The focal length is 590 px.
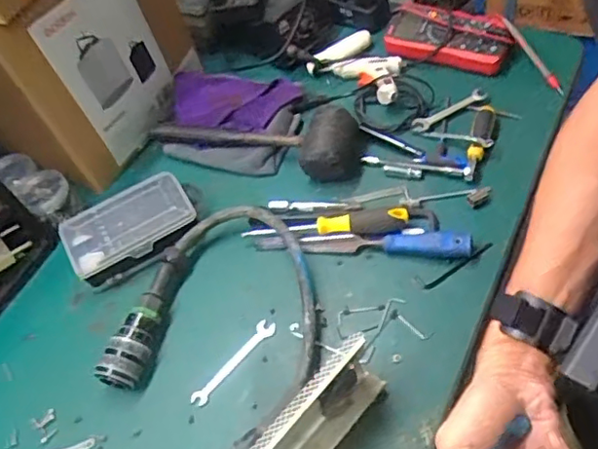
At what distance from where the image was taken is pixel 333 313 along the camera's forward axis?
0.700m

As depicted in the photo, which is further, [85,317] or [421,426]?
[85,317]

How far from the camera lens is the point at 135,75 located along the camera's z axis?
2.667 feet

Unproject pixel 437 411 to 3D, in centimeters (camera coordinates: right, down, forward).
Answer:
(14.8, 19.8, 60.9)

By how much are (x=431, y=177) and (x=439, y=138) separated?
6.4 centimetres

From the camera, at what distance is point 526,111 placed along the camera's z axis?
0.814 metres

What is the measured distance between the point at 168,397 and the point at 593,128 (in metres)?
0.521

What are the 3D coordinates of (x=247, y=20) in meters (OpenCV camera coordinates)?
(-0.071, -0.295, 0.884)

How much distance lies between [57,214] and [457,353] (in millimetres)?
525

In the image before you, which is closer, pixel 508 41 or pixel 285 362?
pixel 285 362

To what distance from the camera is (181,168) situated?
32.96 inches

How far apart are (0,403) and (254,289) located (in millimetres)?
310

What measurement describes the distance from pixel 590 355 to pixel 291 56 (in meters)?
0.648

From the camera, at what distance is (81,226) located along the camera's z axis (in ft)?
2.514

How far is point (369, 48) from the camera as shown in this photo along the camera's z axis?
3.052 ft

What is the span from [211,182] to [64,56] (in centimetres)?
22.9

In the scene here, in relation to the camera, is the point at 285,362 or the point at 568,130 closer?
the point at 568,130

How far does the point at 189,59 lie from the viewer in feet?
2.997

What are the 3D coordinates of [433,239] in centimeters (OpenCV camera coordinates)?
(16.6, 1.8, 71.0)

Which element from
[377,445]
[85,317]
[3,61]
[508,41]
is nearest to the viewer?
[377,445]

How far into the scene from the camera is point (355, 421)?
610 millimetres

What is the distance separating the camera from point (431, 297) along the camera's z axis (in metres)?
0.693

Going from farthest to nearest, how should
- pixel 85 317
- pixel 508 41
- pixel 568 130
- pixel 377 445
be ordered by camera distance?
pixel 508 41, pixel 85 317, pixel 377 445, pixel 568 130
